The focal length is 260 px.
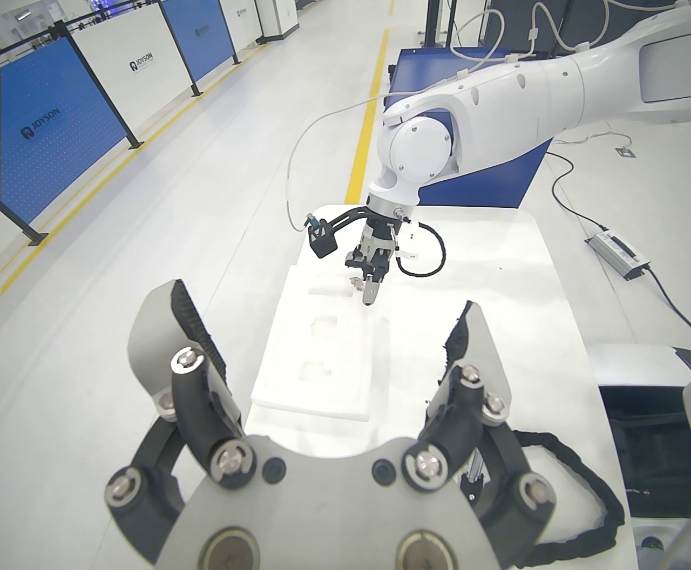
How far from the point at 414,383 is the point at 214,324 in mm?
1146

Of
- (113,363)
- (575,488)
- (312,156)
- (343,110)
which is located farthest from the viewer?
(343,110)

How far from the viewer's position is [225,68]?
166.19 inches

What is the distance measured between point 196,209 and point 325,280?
5.763 feet

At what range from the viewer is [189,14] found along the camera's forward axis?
3.028m

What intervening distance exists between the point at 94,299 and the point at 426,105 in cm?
199.1

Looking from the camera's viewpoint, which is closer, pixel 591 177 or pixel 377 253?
pixel 377 253

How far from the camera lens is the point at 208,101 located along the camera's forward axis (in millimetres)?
3311

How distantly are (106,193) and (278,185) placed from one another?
168.1cm

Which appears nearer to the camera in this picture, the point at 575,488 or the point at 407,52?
the point at 575,488

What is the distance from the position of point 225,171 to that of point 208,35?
309.9cm

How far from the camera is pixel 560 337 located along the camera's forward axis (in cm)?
46.9

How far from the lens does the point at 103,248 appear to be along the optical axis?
1.787 metres

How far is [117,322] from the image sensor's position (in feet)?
4.543

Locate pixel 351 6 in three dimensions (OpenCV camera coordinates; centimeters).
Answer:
(52.6, -705.8, 594.8)

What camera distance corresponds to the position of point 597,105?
272 mm

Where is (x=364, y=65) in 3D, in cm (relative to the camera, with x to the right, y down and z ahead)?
(44.7, -294.1, 326.1)

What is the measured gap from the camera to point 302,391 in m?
0.439

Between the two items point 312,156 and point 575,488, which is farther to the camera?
point 312,156

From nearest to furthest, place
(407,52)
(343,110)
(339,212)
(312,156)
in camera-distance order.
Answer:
(339,212) → (407,52) → (312,156) → (343,110)

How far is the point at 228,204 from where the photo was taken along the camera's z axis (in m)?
1.888

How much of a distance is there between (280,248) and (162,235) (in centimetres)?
90.0

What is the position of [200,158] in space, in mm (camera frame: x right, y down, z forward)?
(-1215, -1219, 2360)
